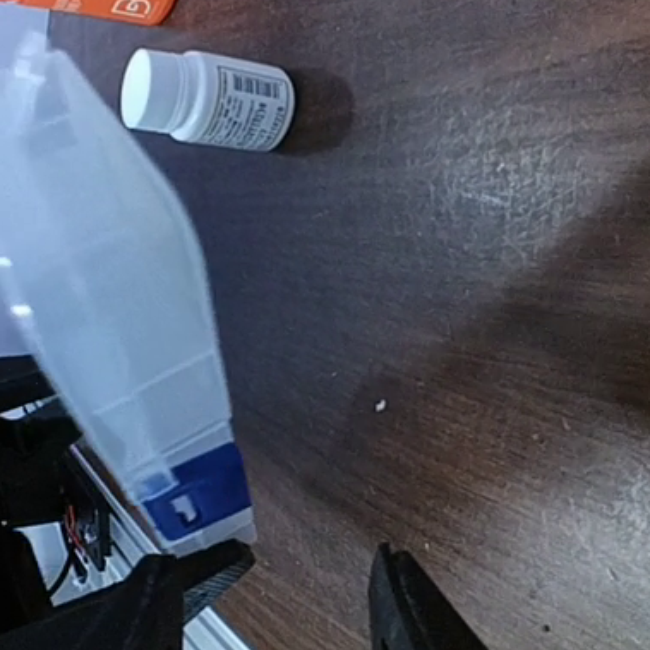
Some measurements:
If this photo were printed on thin paper, held up to a light and viewed from the back, on which side would the small white bottle @ (194, 96) be: right or left? right
For someone being photographed and looking back at this camera, is the small white bottle @ (194, 96) on their right or left? right
